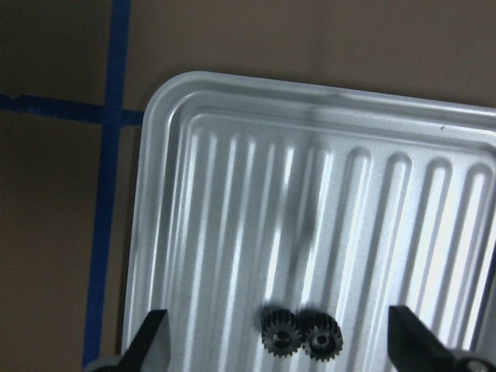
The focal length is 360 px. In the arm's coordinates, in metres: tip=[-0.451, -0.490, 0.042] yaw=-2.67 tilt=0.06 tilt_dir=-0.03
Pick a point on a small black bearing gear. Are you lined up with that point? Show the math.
Small black bearing gear: pixel (281, 335)
Going straight down, the gripper lands at: (274, 285)
Gap right in the image: about 0.003 m
Gap up in the image: about -0.025 m
Image right, in the arm's axes = (cos(yaw), sin(yaw)) = (cos(-2.67), sin(-2.67)) = (-0.891, -0.454)
Image up, in the arm's axes = (-sin(yaw), cos(yaw)) = (0.454, -0.891)
Move = gap right * image right + gap up * image up = 0.003 * (-0.891, -0.454) + (-0.025) * (0.454, -0.891) = (-0.014, 0.021) m
Goal = tip + move = (-0.451, -0.490) + (-0.014, 0.021) = (-0.465, -0.469) m
Distance to move = sqrt((-0.014)^2 + 0.021^2) = 0.025 m
Lined up (within 0.02 m)? 0.025 >= 0.02, so no
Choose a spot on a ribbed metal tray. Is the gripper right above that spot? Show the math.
Ribbed metal tray: pixel (295, 197)
Going straight down, the gripper lands at: (274, 285)
Gap right in the image: about 0.012 m
Gap up in the image: about 0.049 m
Image right, in the arm's axes = (cos(yaw), sin(yaw)) = (cos(-2.67), sin(-2.67)) = (-0.891, -0.454)
Image up, in the arm's axes = (-sin(yaw), cos(yaw)) = (0.454, -0.891)
Move = gap right * image right + gap up * image up = 0.012 * (-0.891, -0.454) + 0.049 * (0.454, -0.891) = (0.012, -0.049) m
Goal = tip + move = (-0.451, -0.490) + (0.012, -0.049) = (-0.439, -0.539) m
Distance to move = sqrt(0.012^2 + (-0.049)^2) = 0.050 m
Lined up (within 0.02 m)? 0.050 >= 0.02, so no
